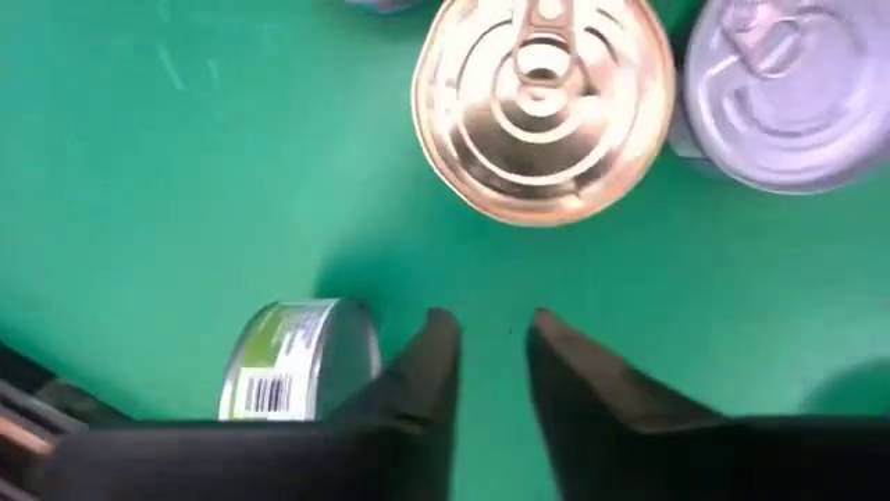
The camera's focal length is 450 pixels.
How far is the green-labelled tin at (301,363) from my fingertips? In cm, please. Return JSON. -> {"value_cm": 6.3}
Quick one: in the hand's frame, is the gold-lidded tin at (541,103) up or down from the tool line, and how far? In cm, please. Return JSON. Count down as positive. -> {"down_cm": -5.2}
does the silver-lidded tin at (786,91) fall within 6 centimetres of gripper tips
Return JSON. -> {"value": false}
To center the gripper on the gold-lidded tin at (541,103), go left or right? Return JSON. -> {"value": "right"}
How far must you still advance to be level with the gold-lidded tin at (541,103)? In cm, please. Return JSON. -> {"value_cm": 6.2}
